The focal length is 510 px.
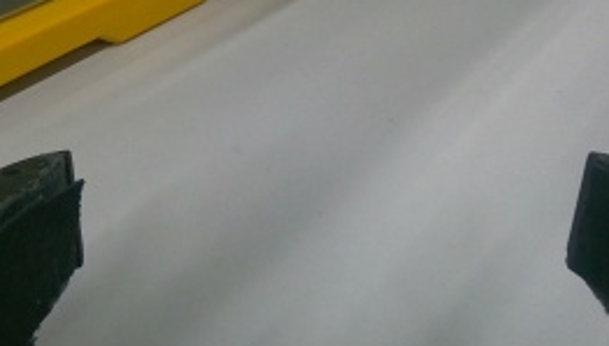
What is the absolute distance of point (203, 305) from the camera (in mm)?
146

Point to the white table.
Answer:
[391,207]

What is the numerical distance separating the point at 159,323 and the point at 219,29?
0.139 metres

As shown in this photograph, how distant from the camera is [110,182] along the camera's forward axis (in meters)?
0.172

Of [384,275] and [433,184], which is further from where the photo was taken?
[433,184]

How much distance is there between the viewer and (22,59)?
183 mm

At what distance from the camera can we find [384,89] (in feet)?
0.682

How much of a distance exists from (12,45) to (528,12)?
0.231 meters

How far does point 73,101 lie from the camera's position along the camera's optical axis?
0.195 m

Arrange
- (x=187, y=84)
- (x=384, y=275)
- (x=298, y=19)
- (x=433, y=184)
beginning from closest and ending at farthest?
(x=384, y=275)
(x=433, y=184)
(x=187, y=84)
(x=298, y=19)

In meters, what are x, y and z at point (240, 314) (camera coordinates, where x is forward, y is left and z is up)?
(0.145, 0.018, -0.040)

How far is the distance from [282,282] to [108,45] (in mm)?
137

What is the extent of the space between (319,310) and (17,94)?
147mm

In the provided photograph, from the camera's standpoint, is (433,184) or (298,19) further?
(298,19)

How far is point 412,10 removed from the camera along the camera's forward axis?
24.5 cm

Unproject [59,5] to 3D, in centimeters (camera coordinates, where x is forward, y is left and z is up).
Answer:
(19.0, 9.7, 6.6)

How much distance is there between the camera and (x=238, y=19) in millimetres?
234

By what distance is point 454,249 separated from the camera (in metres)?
0.162
